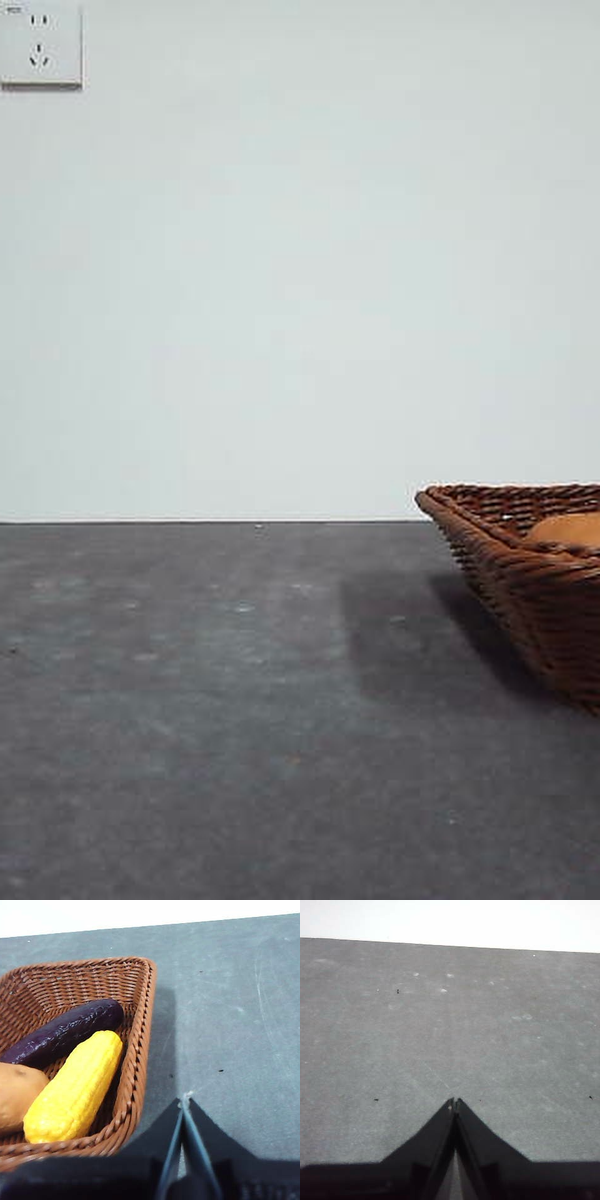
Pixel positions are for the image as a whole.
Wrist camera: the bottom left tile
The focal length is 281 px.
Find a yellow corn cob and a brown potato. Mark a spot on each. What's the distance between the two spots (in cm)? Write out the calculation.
Yellow corn cob: pixel (76, 1088), depth ≈ 21.5 cm
Brown potato: pixel (4, 1097), depth ≈ 20.2 cm
Difference in the image plane ≈ 4.7 cm
Depth difference = 21.5 - 20.2 = 1.3 cm
Distance = sqrt(difference in the image plane^2 + depth difference^2) = sqrt(4.7^2 + 1.3^2) = 4.9 cm
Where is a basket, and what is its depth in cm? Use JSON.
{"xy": [138, 1025], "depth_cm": 25.9}
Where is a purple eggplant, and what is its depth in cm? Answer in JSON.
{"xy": [64, 1032], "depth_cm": 28.8}
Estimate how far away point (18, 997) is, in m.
0.35
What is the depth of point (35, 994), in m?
0.38
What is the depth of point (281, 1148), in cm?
22.8
